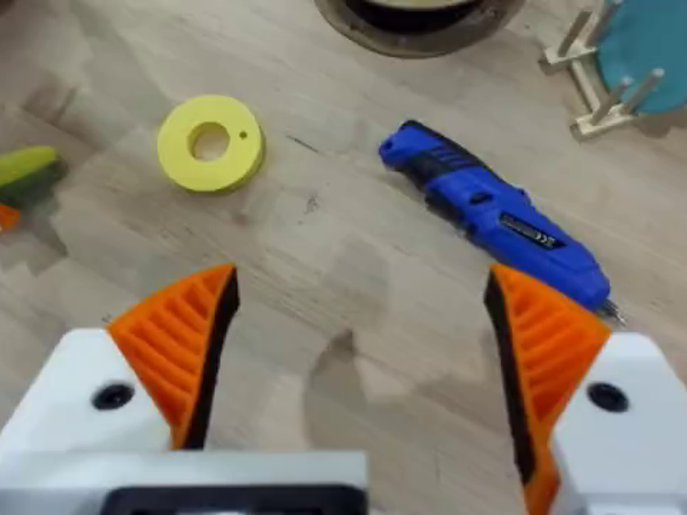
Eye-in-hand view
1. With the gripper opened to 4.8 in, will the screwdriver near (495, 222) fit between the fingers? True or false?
true
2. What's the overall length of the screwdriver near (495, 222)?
about 8.0 in
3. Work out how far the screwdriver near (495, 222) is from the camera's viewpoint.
about 15.3 in
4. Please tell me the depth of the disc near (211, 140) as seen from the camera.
about 18.0 in
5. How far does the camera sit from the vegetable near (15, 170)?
about 17.0 in
